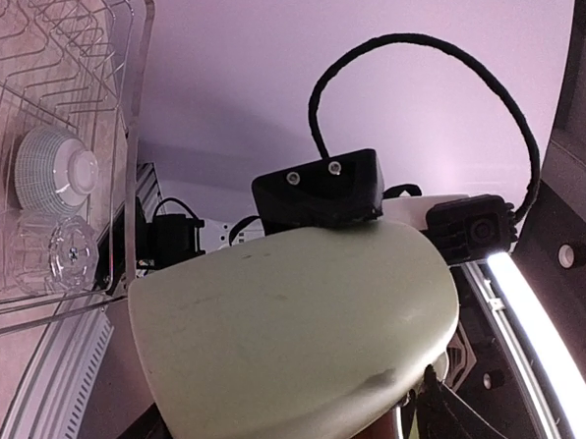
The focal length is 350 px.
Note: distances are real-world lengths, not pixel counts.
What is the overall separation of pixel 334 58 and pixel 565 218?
2857mm

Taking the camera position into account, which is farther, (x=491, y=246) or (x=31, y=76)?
(x=31, y=76)

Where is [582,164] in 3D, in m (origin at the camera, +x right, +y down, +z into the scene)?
(2.009, -0.394, 1.806)

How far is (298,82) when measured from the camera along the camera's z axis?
23.90 inches

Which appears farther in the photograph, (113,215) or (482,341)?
(482,341)

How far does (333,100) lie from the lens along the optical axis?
0.633 meters

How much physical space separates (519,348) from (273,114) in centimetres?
66.6

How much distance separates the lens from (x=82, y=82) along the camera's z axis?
41.3 cm

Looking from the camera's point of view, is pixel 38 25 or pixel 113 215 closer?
pixel 38 25

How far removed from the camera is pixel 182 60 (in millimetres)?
572

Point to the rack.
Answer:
(133, 106)

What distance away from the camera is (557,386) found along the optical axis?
1.409ft

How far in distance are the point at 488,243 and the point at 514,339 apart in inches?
21.99

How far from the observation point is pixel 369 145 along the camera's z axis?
686mm

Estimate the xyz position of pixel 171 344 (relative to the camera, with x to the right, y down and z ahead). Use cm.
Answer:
(-3.0, 3.0, 7.8)

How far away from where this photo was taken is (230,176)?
0.711m

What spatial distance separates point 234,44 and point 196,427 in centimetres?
61.8

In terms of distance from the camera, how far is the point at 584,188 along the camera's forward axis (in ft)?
5.923
